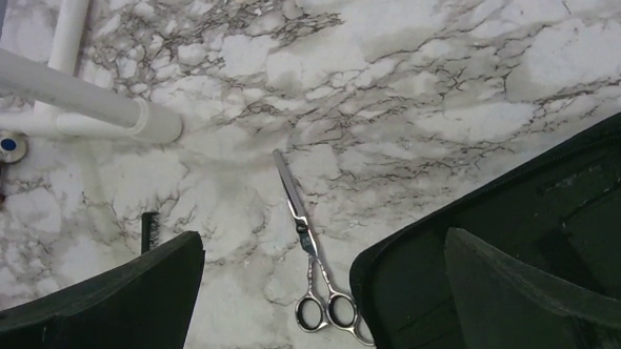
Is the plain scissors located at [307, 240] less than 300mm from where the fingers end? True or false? true
